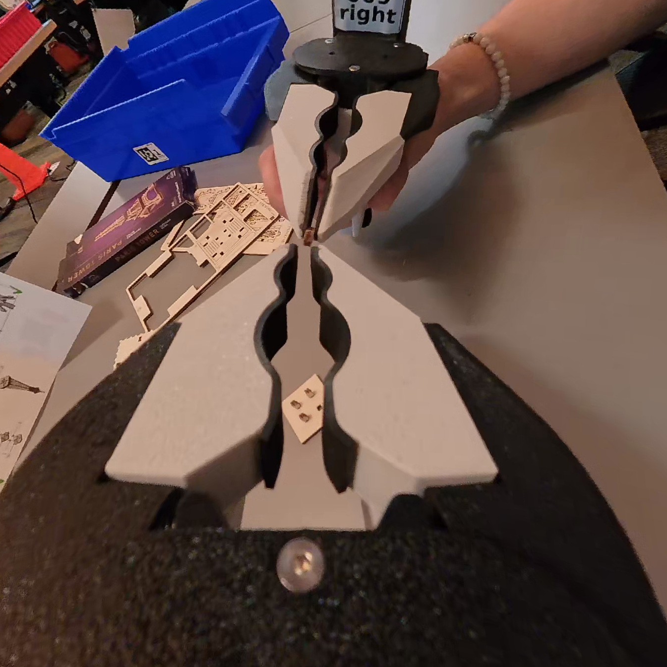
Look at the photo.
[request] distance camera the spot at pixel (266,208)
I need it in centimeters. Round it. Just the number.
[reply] 37
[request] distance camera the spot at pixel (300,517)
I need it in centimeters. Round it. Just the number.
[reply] 24
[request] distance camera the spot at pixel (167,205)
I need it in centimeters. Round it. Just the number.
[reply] 42
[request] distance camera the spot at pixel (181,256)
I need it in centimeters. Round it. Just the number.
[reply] 40
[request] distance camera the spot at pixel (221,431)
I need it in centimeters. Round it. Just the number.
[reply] 7
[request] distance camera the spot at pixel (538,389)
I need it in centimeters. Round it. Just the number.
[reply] 22
